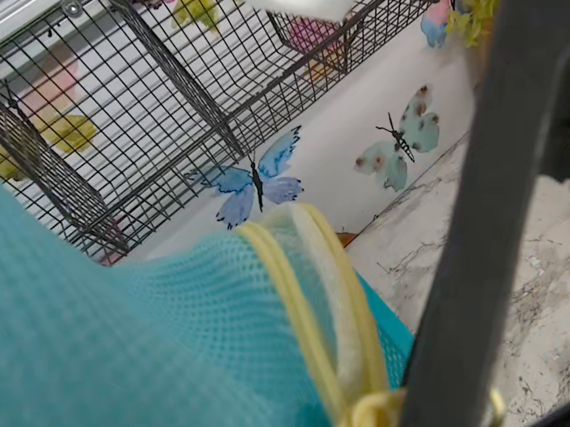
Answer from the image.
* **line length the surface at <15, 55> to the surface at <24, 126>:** 6 centimetres
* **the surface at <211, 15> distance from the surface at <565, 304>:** 45 centimetres
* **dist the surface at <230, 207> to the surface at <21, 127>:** 21 centimetres
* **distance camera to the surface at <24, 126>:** 42 centimetres
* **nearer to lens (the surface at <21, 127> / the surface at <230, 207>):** the surface at <21, 127>
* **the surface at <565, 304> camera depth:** 41 centimetres
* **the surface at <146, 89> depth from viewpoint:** 44 centimetres
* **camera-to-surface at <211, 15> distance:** 44 centimetres
